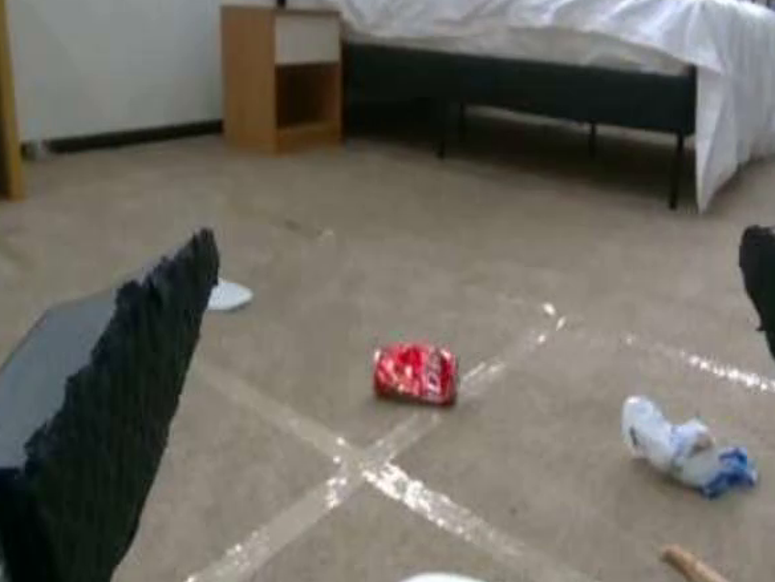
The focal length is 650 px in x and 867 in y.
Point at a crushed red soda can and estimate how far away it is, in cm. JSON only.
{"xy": [413, 371], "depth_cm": 102.2}
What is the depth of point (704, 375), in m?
1.137
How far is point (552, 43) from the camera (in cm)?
232.5
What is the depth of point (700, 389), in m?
1.089
